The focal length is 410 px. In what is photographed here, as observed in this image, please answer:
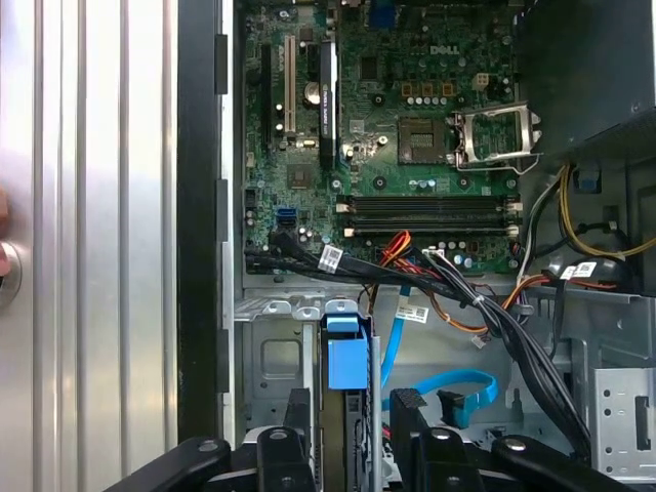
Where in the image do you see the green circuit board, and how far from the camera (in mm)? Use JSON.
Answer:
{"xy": [410, 134], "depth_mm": 364}

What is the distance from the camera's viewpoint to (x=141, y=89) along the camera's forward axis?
15.01 inches

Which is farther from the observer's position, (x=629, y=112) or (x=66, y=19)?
(x=66, y=19)

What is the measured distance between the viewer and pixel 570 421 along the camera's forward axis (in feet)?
0.81

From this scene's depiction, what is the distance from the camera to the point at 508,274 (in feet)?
1.20

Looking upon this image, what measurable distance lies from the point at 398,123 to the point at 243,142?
0.14 metres

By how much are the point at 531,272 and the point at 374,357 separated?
0.720ft

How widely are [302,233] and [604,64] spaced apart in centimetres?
24.8

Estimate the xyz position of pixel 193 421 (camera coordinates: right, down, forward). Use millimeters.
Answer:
(-65, 84, 198)

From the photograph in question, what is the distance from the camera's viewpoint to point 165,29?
38.5cm

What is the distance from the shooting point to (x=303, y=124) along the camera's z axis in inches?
14.26

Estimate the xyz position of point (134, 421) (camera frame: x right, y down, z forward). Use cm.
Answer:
(-17.6, 15.8, 37.1)

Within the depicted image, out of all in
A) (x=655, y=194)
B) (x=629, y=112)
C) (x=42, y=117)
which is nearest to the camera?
(x=629, y=112)

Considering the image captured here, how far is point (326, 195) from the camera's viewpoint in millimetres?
362

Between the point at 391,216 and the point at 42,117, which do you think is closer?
the point at 391,216

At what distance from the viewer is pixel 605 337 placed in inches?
10.08

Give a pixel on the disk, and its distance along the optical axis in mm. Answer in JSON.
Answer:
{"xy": [345, 354], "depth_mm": 218}

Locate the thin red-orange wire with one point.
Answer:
(395,249)

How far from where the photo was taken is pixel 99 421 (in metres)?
0.37

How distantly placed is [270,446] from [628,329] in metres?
0.23
